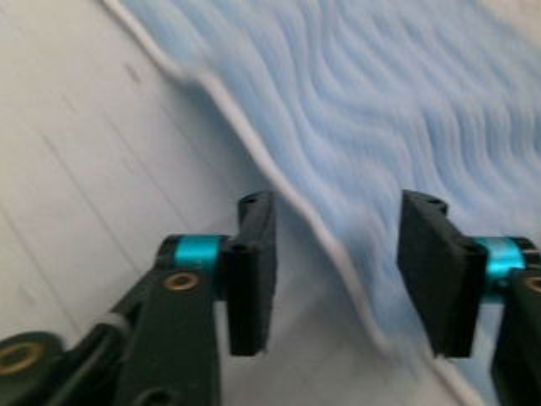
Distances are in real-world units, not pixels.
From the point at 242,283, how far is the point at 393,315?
5.7cm

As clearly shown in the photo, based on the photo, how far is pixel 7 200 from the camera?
0.373 feet

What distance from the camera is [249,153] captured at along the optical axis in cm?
13.5

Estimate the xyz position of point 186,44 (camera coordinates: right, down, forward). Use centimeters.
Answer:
(-3.6, -6.8, 16.2)

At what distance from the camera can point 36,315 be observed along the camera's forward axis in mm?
100

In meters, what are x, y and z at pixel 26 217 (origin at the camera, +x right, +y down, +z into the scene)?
(-0.070, 0.004, 0.112)

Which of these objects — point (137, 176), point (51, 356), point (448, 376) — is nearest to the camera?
point (51, 356)

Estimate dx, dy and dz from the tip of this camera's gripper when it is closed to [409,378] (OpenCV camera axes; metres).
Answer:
(0.026, 0.049, 0.003)

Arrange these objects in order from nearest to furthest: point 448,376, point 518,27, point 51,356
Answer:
point 51,356 < point 448,376 < point 518,27

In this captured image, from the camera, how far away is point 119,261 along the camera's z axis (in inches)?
4.41

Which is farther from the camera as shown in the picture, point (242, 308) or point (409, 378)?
point (409, 378)

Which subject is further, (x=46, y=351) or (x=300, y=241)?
(x=300, y=241)

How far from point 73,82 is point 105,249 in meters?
0.069

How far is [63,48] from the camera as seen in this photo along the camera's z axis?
0.486 ft

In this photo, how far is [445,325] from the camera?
7.2 cm

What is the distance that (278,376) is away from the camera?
0.106 meters

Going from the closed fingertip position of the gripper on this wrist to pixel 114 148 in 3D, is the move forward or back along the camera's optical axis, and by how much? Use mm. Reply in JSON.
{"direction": "forward", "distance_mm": 19}

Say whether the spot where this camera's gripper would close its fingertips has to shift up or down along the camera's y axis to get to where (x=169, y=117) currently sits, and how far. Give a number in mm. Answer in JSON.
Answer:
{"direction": "up", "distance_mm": 40}

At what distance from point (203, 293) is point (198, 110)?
0.320 ft

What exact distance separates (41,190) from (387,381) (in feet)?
0.402

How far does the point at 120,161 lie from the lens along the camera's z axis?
129mm

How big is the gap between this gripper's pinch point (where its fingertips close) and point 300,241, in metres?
0.012

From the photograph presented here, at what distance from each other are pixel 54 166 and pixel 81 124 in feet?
0.063

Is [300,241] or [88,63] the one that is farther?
[88,63]

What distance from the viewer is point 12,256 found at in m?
0.106

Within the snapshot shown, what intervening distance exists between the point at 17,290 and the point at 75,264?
0.046 feet

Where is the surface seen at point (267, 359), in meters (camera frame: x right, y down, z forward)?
(-0.001, 0.046, 0.108)
